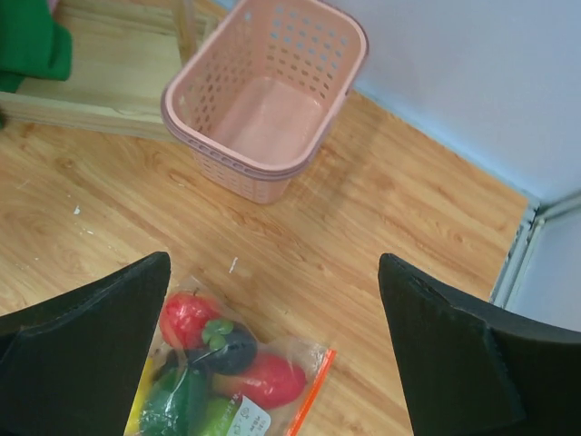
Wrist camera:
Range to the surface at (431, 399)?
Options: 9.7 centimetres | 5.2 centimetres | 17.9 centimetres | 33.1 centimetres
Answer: 9.7 centimetres
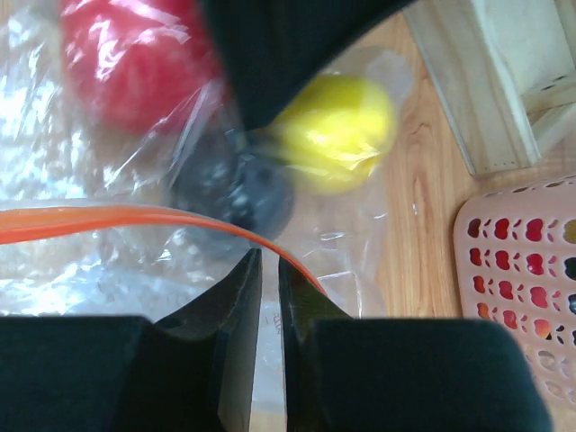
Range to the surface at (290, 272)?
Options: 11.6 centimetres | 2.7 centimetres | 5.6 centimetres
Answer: 11.6 centimetres
